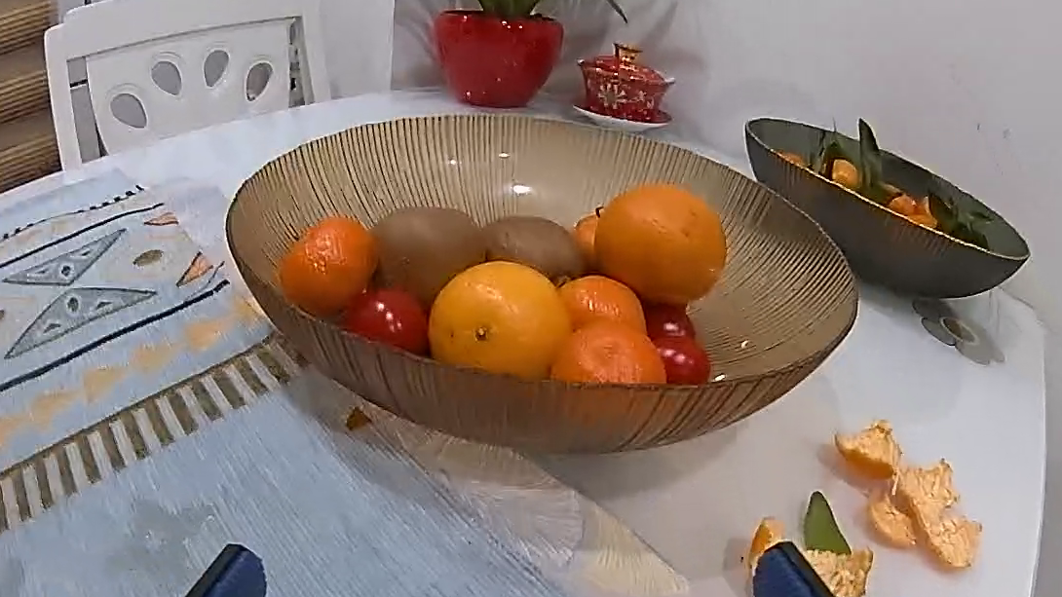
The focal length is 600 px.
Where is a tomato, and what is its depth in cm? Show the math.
Position in the image: (387, 320)
Opposite edges: (352, 305), (427, 329)
Size in the image = sqrt((427 - 352)^2 + (329 - 305)^2) = 79 px
True size: about 3.1 cm
Depth = focal length * true size / size in the image = 600 * 3.1 / 79 = 23.5 cm
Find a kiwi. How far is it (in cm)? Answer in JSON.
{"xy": [427, 250], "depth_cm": 24.5}
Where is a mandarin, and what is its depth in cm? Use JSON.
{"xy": [327, 264], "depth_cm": 22.1}
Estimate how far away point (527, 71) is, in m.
0.63
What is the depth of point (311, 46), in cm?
68.5
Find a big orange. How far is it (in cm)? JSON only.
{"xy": [500, 320], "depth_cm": 21.6}
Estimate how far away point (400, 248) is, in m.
0.24
